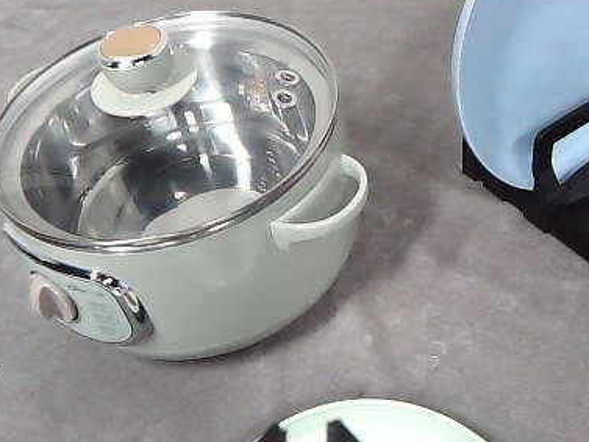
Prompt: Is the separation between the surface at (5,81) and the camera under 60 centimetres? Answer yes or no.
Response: No.

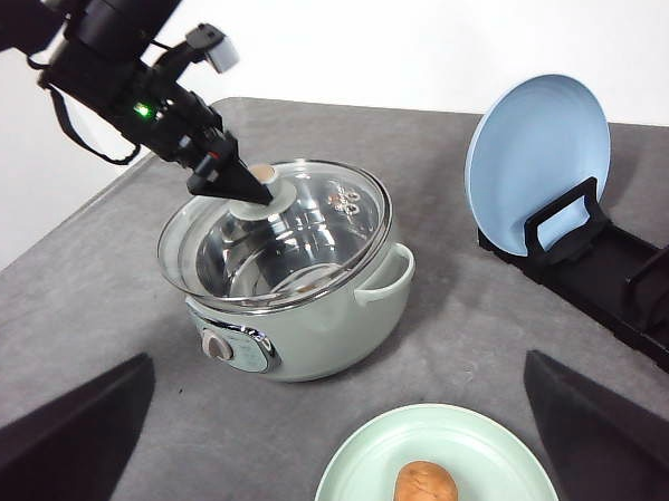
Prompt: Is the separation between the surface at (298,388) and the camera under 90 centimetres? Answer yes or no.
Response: Yes.

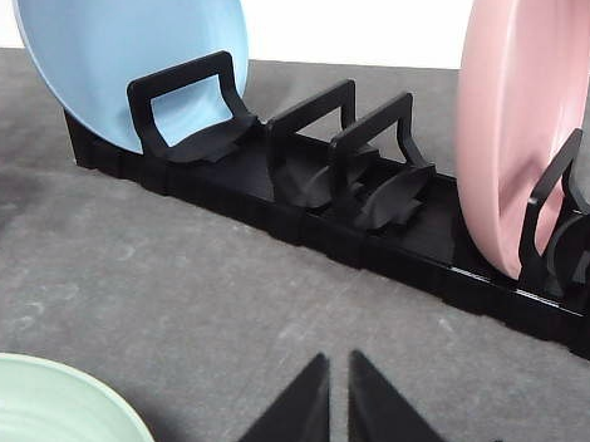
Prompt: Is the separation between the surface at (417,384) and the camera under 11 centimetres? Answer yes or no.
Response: No.

